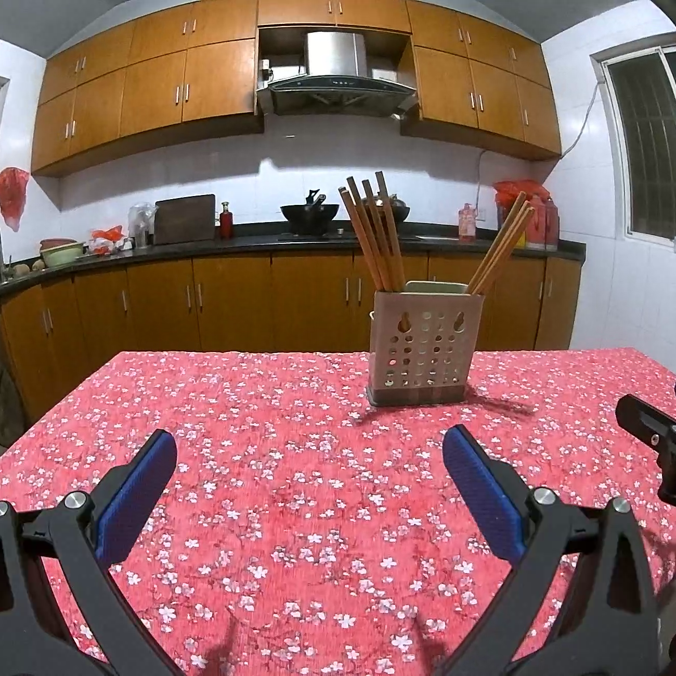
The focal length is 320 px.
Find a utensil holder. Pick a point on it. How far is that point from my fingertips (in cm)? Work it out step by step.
Where the fingertips would meet: pixel (309, 421), depth ≈ 13.1 cm
Utensil holder: pixel (425, 329), depth ≈ 34.7 cm
Ahead = object depth − fingertip depth = 34.7 − 13.1 = 21.6 cm
Right of the fingertips ≈ 13.0 cm
Down from the fingertips ≈ -4.4 cm
Distance = √(ahead² + right² + down²) = √(21.6² + 13.0² + (-4.4)²) = 25.6 cm
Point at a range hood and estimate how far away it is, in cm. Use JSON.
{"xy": [335, 85], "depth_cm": 125.8}
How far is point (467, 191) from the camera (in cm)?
184.5
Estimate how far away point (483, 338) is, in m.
1.598
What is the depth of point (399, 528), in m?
0.208
